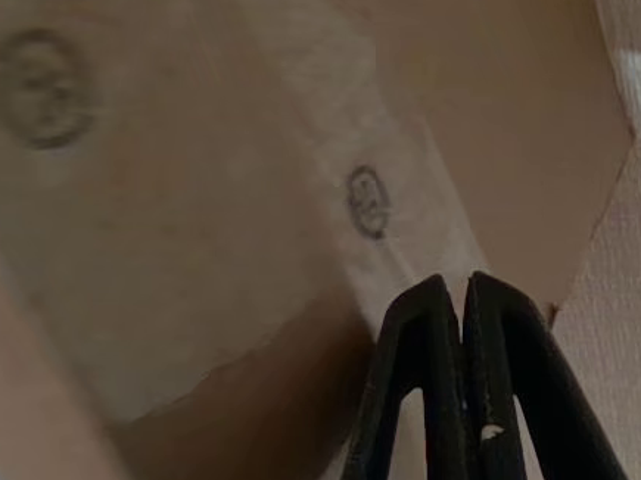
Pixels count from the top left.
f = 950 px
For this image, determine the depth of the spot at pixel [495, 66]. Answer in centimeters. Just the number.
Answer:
16.4
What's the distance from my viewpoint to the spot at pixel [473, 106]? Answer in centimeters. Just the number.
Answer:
15.7
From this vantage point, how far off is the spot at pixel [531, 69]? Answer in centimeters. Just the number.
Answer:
17.6
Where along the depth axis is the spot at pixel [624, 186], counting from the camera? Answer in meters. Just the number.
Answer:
0.223
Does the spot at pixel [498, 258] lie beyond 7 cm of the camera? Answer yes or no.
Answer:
yes
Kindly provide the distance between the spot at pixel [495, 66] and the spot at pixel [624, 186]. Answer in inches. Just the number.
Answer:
2.9
